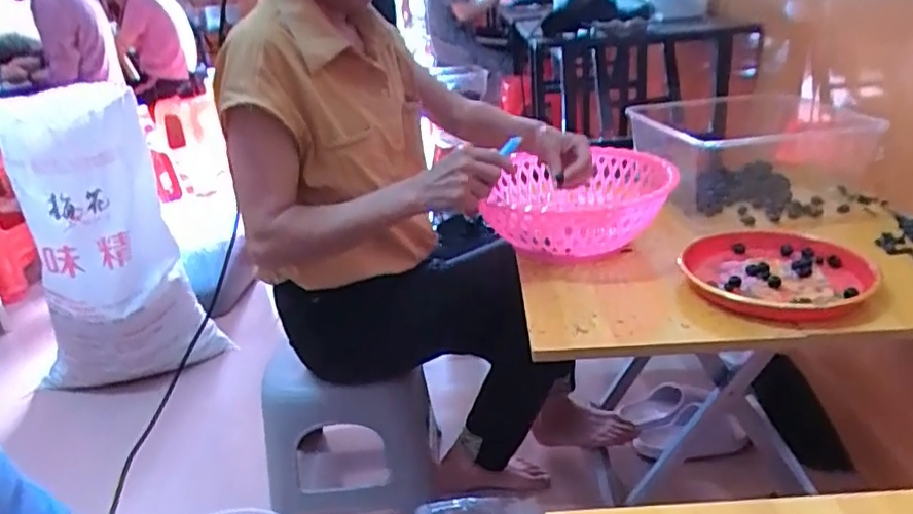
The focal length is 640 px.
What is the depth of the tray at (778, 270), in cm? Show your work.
Endpoints: (676, 261), (878, 287)
Actual size ≈ 25.5 cm
Size in the image = √((878 - 676)² + (287 - 261)²) = 204 px
Depth = focal length × actual size / size in the image = 640 × 25.5 / 204 = 80.0 cm
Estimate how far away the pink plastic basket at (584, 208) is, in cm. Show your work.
Endpoints: (481, 202), (665, 202)
Actual size ≈ 28.2 cm
Size in the image = 665 - 481 = 184 px
Depth = focal length × actual size / size in the image = 640 × 28.2 / 184 = 98.1 cm
